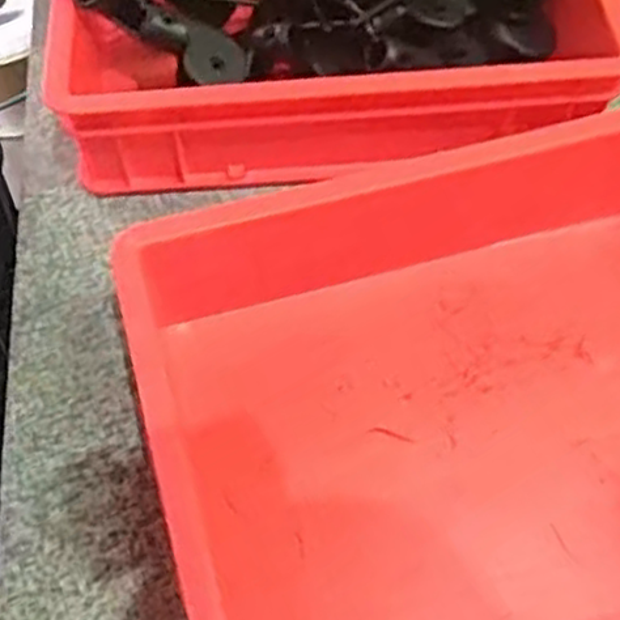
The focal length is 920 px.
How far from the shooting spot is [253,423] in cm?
49.4

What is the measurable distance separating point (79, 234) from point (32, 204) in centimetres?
4.2

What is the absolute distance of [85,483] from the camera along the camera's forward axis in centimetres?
48.2

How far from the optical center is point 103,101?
0.51 m

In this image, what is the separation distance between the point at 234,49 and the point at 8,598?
1.114 ft

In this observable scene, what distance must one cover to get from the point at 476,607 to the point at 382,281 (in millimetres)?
184

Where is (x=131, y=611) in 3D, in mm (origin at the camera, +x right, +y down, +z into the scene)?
(-87, 146, 452)

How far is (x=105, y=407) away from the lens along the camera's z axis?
50.4cm

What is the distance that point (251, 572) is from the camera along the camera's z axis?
45.4 centimetres

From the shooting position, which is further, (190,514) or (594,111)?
(594,111)

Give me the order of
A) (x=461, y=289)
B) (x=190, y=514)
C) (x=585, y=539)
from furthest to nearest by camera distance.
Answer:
1. (x=461, y=289)
2. (x=585, y=539)
3. (x=190, y=514)

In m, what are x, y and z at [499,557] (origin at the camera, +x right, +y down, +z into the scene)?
(0.092, 0.121, 0.467)

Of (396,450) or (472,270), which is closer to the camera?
(396,450)

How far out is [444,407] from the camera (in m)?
0.51

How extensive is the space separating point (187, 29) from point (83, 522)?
0.968ft

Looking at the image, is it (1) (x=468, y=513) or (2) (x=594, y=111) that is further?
(2) (x=594, y=111)

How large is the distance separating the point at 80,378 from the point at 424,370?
19.1cm

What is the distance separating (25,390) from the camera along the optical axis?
0.51 meters

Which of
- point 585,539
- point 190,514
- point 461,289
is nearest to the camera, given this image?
point 190,514

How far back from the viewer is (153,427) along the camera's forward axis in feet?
1.35

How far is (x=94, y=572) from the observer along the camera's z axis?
46.0 cm

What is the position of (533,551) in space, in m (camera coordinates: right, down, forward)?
(0.109, 0.118, 0.470)

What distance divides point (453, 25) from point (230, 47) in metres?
0.15
